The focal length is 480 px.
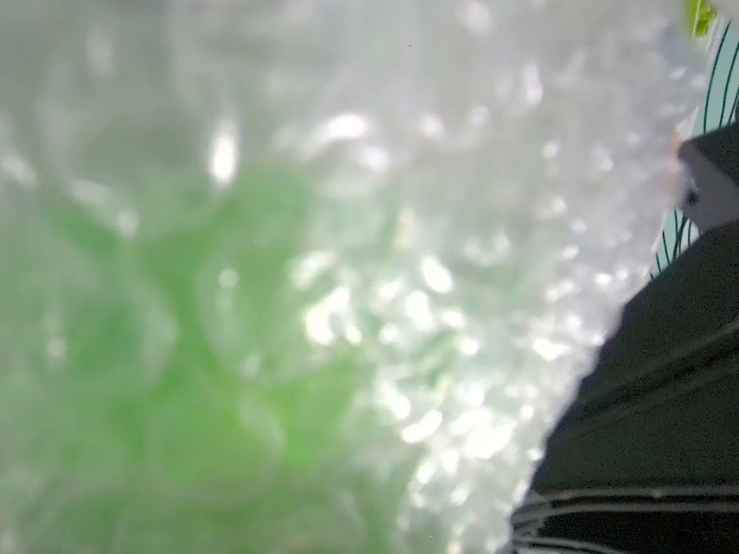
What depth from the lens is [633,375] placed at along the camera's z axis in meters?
0.103

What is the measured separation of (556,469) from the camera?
0.346ft

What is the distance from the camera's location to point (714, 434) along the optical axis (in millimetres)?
92

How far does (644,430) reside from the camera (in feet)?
0.325
